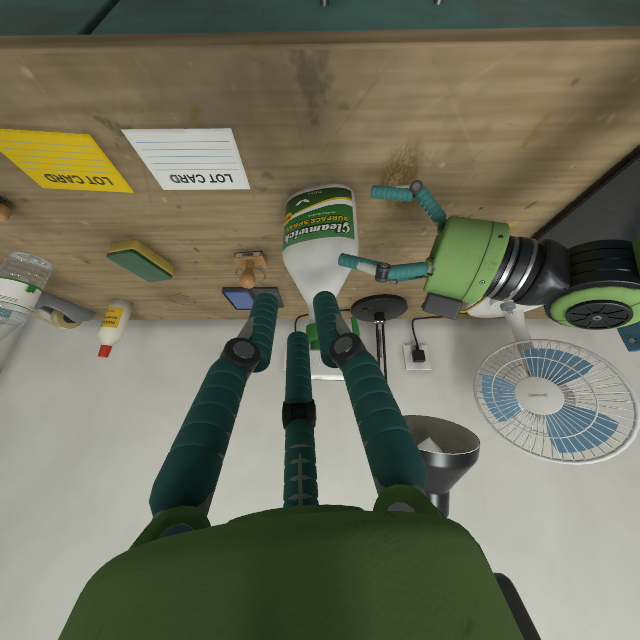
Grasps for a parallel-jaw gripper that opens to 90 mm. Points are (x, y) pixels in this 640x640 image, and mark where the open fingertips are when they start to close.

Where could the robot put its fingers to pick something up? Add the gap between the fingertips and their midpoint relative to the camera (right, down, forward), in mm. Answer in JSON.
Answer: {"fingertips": [[238, 273], [258, 271]], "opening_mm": 42, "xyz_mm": [-141, -93, 449]}

